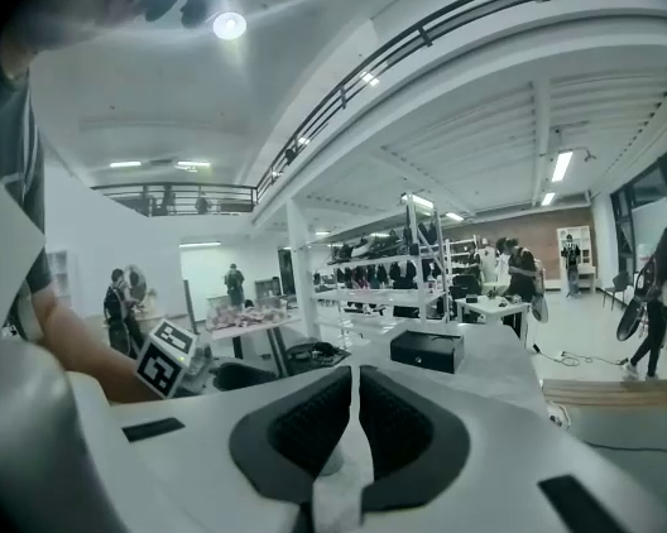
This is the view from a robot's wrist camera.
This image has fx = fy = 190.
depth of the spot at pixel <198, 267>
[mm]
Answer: Somewhere near 5040 mm.
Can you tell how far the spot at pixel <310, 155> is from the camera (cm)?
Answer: The depth is 240.2 cm.
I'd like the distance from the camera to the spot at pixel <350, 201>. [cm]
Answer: Roughly 428.4 cm from the viewpoint.
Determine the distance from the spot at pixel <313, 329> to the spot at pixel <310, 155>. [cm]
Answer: I get 267.3 cm.
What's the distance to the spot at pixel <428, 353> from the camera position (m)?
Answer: Depth: 0.549 m.
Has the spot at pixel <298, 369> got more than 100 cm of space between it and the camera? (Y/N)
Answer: Y.
